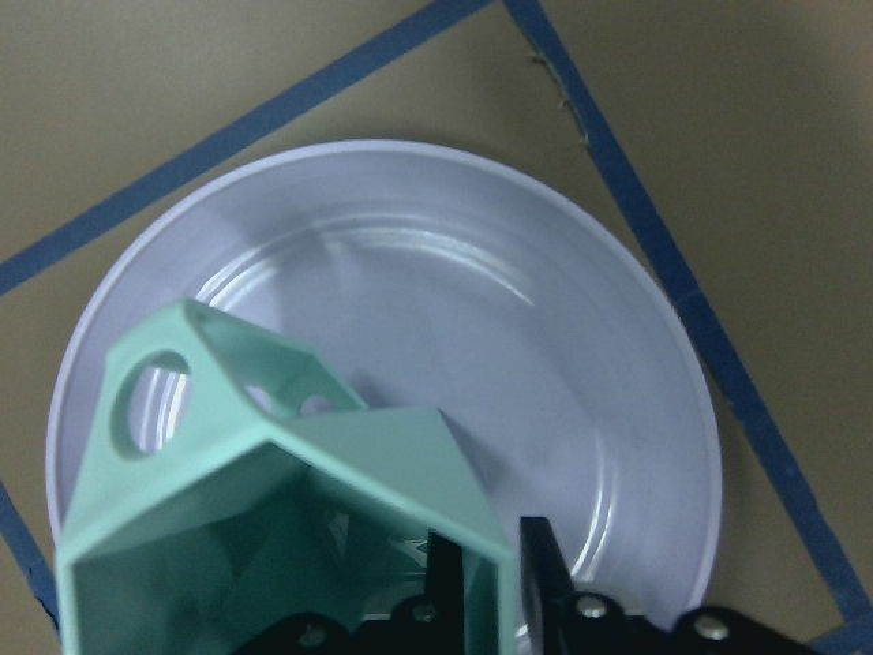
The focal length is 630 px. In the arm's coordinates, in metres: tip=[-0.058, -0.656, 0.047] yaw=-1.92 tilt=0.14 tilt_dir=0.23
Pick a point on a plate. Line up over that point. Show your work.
Plate: pixel (450, 283)
Going straight down, the gripper lands at: (489, 556)
Error right in the picture ≈ -0.011 m
Error up in the picture ≈ 0.073 m
Picture right, in the arm's axes = (cos(yaw), sin(yaw)) = (cos(-1.92), sin(-1.92)) = (-0.342, -0.940)
Picture up, in the arm's axes = (-sin(yaw), cos(yaw)) = (0.940, -0.342)
Move = error right · picture right + error up · picture up = -0.011 · (-0.342, -0.940) + 0.073 · (0.940, -0.342) = (0.072, -0.015) m
New position = tip + move = (-0.058, -0.656) + (0.072, -0.015) = (0.014, -0.671) m
Distance to move = √(0.072² + (-0.015)²) = 0.074 m
Lined up already (within 0.02 m)? 0.074 ≥ 0.02, so no
